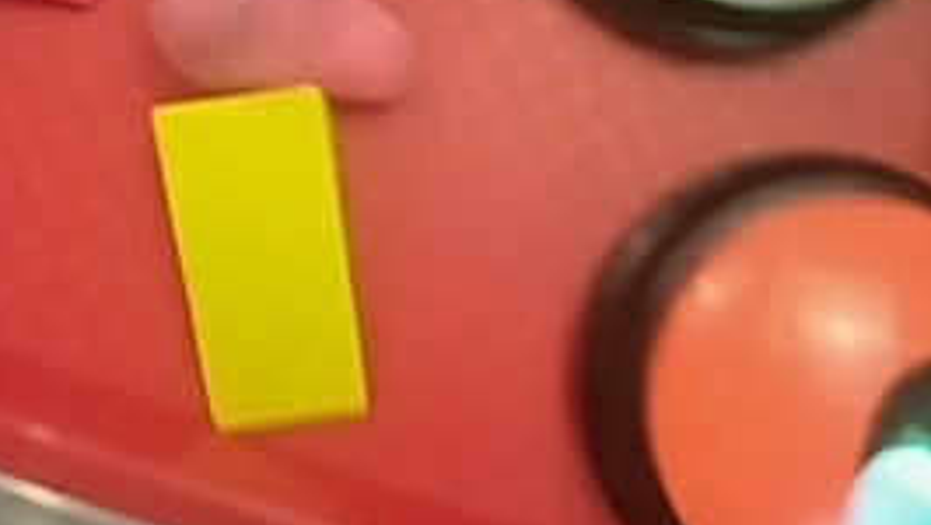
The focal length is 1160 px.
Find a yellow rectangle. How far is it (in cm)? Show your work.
Location: (253, 183)
Edge pixels: (184, 271), (344, 248)
Size in the image = sqrt((344 - 184)^2 + (271 - 248)^2) = 162 px
Actual size: about 2.9 cm
Depth = focal length * actual size / size in the image = 1160 * 2.9 / 162 = 20.8 cm
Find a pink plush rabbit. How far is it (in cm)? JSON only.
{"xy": [253, 8], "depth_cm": 19.1}
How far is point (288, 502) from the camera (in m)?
0.209
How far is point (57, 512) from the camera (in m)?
0.211
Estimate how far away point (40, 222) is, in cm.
22.0
